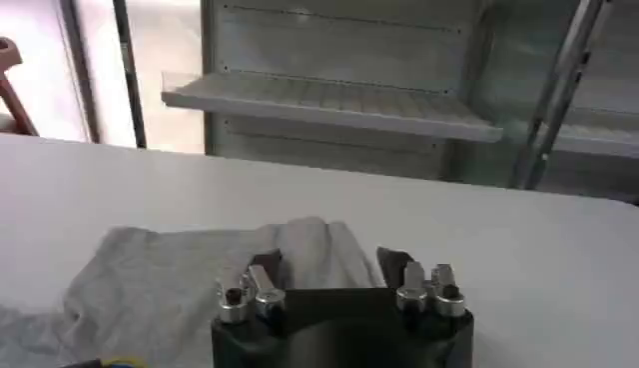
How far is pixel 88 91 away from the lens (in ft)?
5.022

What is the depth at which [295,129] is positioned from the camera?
125.3cm

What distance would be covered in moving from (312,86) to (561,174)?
101.1cm

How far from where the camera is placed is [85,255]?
0.213 m

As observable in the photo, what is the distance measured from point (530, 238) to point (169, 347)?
284 millimetres

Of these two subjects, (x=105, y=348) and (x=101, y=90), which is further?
(x=101, y=90)

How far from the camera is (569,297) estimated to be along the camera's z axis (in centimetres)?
22.0

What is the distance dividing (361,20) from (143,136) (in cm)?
77.6

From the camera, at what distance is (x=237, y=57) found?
1182 millimetres

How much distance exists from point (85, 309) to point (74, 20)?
1.739 metres

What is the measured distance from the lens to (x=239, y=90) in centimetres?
95.9

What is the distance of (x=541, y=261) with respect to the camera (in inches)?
10.00

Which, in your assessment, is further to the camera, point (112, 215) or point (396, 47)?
point (396, 47)

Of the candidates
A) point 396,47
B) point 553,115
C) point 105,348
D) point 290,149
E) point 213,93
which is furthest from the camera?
point 290,149

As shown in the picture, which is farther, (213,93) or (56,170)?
(213,93)

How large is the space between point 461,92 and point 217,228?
1131mm

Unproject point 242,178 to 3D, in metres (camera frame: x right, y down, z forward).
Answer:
(-0.082, -0.012, 0.334)

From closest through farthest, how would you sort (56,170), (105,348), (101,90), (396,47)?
(105,348) → (56,170) → (396,47) → (101,90)

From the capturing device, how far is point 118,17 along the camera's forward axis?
698mm

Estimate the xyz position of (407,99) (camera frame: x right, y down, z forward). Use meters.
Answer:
(0.267, -0.287, 1.045)

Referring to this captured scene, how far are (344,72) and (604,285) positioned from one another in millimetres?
1071

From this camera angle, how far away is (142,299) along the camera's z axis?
0.186 m

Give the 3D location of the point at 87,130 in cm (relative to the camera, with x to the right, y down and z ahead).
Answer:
(-116.5, -29.4, 161.6)
